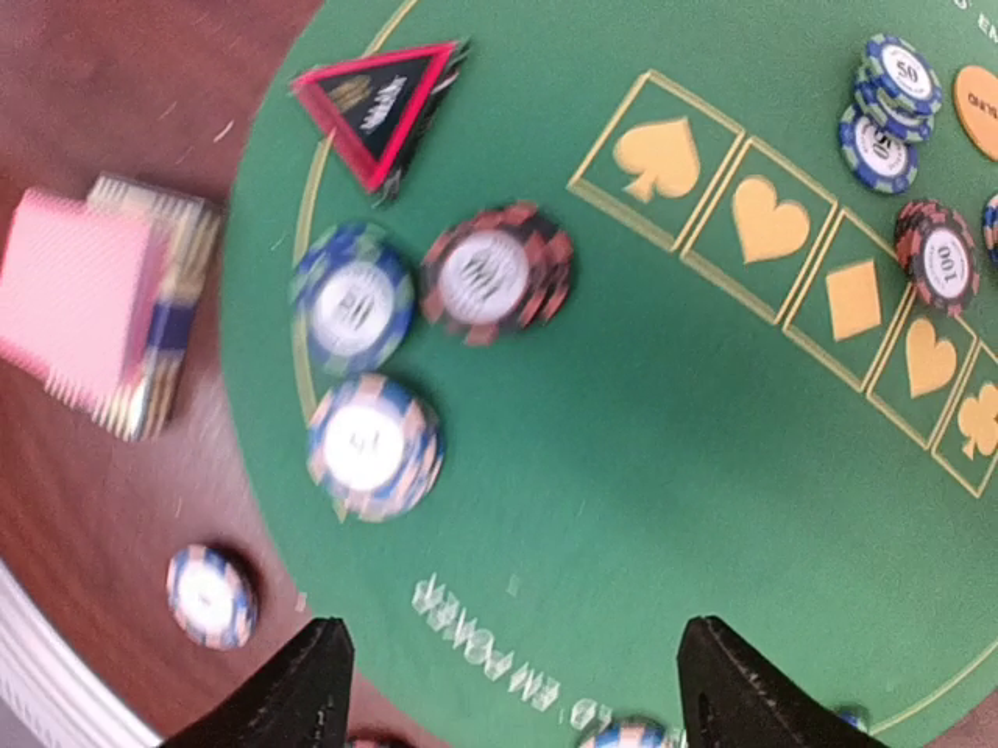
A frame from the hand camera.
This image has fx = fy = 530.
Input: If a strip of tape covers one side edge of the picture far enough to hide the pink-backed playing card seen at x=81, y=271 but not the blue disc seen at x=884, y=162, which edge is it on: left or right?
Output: Left.
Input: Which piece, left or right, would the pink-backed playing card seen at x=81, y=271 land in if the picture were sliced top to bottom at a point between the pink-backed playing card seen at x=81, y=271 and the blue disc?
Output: Left.
